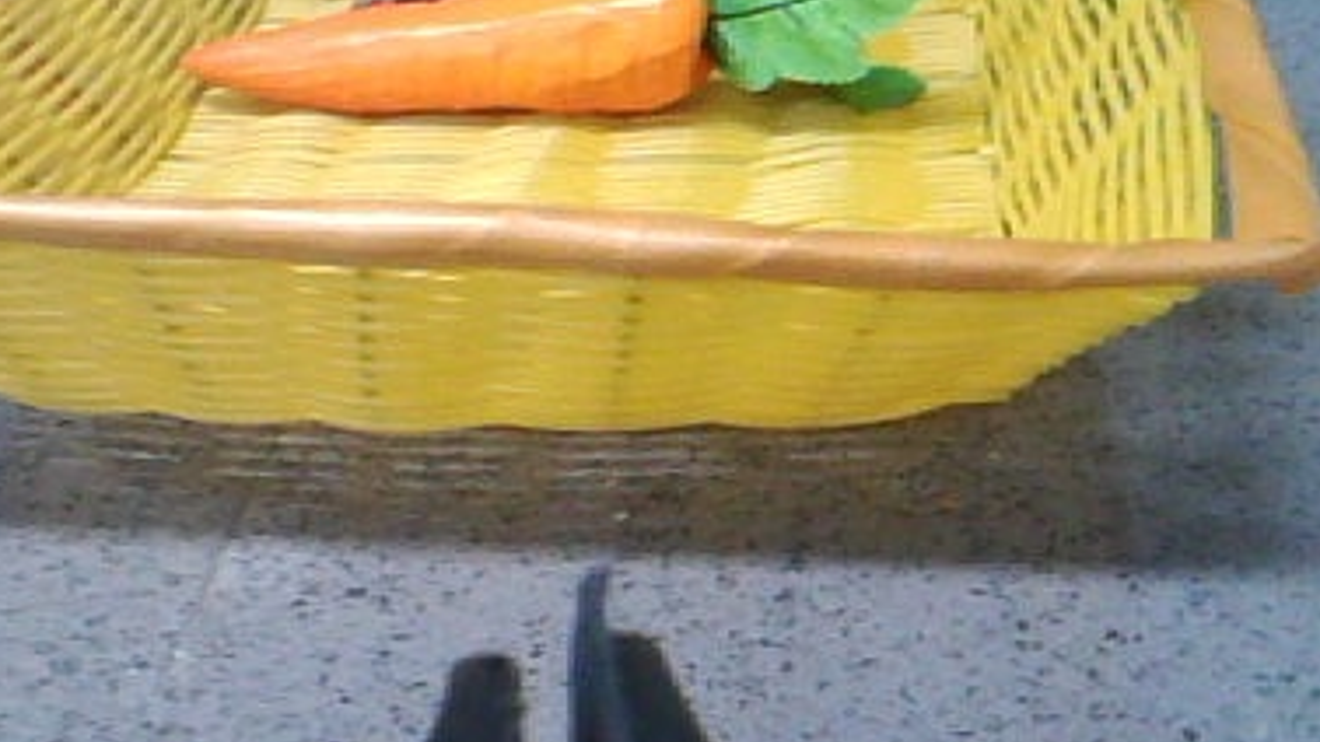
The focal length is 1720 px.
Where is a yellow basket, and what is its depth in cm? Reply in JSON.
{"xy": [201, 295], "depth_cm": 29.5}
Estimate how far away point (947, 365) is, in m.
0.305
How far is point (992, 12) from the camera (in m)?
0.486
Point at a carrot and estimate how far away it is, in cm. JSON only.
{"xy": [596, 36], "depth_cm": 43.6}
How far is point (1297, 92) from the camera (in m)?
0.465
